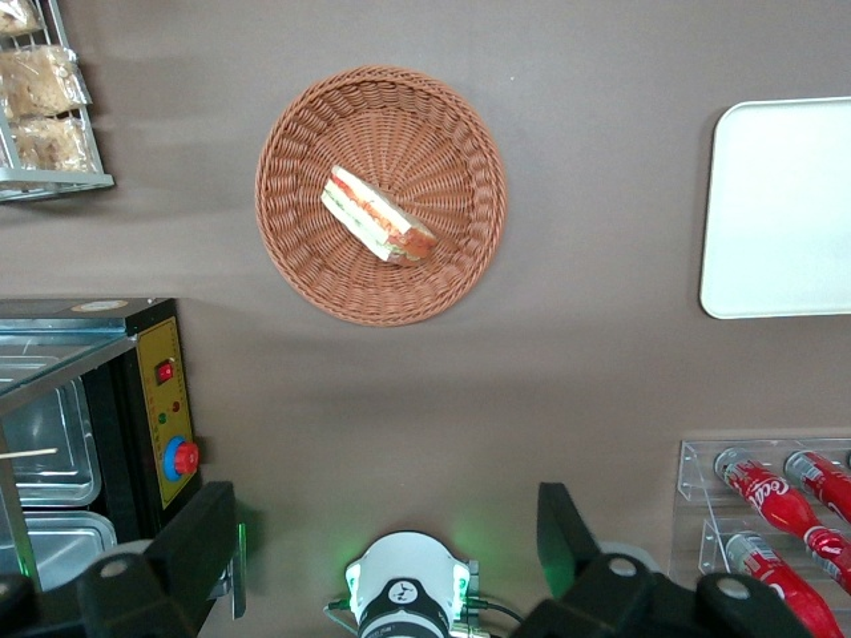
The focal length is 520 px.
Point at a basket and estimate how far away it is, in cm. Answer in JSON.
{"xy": [388, 122], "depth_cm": 61.3}
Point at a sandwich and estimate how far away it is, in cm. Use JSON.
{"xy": [394, 235], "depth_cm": 53.8}
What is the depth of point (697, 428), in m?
0.722
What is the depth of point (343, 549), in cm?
78.3
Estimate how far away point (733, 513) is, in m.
0.750
